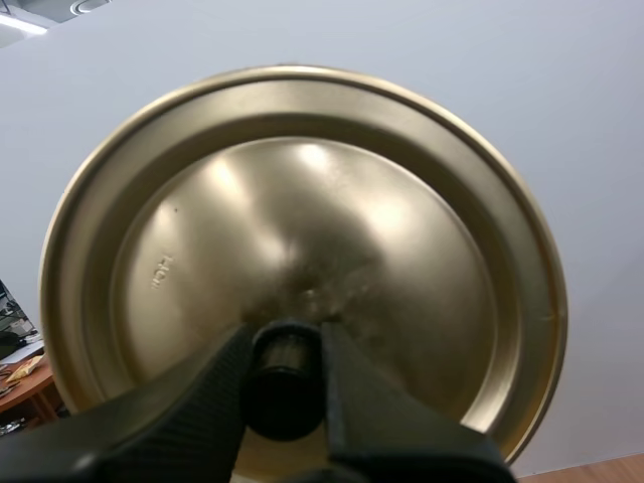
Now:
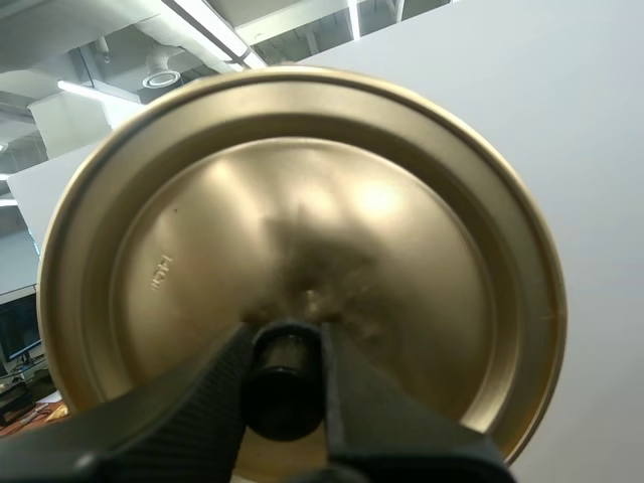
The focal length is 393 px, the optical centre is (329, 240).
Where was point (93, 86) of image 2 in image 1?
[8, 12]
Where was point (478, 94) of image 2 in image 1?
out of view
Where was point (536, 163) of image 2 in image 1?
[517, 72]
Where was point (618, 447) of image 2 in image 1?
[582, 365]
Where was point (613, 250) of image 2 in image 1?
[592, 168]
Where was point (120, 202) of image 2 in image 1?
moved
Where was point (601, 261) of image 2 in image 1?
[579, 181]
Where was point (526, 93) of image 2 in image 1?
out of view
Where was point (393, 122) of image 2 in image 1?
moved
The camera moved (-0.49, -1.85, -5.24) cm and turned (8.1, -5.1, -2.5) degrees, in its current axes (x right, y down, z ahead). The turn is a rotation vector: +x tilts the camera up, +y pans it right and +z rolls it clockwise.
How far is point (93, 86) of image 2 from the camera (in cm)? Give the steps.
In image 1: (8, 12)
Lens distortion: small
Without the rotation = (8, 12) rotated by (-8.1, 5.1, 2.5) degrees = (89, 81)
Parallax in y = 81 - 86 = -5 px, too small to triangulate
Depth ≈ 392.1 cm
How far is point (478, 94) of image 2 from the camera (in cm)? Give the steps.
In image 1: out of view, so can't triangulate
Depth ≈ 47.0 cm
